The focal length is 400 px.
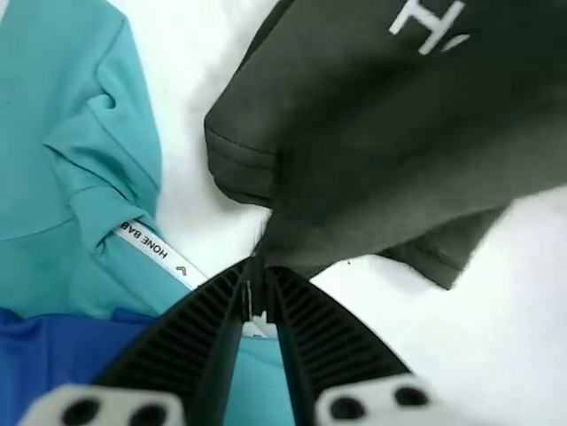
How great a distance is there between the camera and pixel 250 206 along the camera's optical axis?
0.176 m

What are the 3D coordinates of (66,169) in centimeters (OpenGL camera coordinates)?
(-7.9, 1.5, -15.4)

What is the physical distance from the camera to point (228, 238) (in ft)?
0.594

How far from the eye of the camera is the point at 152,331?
0.094 metres

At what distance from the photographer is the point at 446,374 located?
0.193 m

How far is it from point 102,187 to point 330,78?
97 millimetres

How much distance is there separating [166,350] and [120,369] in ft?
0.034

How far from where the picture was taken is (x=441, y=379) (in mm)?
194

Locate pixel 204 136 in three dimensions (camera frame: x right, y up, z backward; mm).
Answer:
(-29, 30, -169)

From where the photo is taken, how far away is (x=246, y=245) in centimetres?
18.2

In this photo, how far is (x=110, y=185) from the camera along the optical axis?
0.534 feet

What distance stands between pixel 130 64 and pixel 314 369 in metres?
0.132

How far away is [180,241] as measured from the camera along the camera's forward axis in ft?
0.603

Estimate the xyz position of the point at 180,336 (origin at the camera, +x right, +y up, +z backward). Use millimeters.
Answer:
(-22, -30, -93)

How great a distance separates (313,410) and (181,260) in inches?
4.72

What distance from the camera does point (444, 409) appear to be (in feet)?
0.234

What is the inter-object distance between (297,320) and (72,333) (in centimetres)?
12.9

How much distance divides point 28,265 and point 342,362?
162mm
